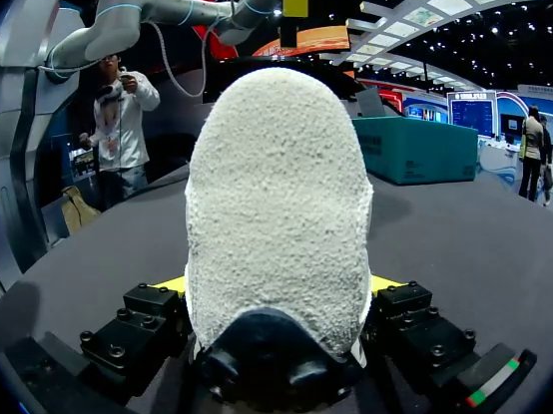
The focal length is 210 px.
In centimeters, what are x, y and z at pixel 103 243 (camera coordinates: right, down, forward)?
(-23.7, 5.3, 21.5)

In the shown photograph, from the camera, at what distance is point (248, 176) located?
0.211ft

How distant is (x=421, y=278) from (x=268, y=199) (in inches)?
6.17

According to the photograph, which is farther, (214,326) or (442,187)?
(442,187)

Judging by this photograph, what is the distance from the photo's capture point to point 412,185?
0.382m

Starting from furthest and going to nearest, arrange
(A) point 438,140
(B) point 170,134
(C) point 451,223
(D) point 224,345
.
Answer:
(B) point 170,134, (A) point 438,140, (C) point 451,223, (D) point 224,345

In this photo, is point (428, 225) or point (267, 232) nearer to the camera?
point (267, 232)

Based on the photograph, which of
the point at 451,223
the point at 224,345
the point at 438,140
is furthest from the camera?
the point at 438,140

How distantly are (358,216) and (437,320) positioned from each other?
51mm

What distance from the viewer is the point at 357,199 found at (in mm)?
65

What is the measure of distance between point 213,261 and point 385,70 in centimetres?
733.1

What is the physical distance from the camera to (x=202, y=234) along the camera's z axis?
0.214ft

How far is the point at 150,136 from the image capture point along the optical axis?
2320 millimetres

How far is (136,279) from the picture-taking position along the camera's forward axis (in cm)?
15.7

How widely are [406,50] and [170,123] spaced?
674.4 centimetres

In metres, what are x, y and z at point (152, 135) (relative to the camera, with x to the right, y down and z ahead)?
(-1.640, -0.930, 2.325)

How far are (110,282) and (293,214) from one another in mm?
199

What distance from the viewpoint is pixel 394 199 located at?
317mm

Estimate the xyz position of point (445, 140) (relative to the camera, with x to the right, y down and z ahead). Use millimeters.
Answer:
(379, -146, 344)

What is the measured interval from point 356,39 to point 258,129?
7.061 m

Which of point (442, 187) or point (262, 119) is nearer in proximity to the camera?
point (262, 119)

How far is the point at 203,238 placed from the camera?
0.065 meters

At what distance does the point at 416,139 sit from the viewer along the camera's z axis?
0.344 meters
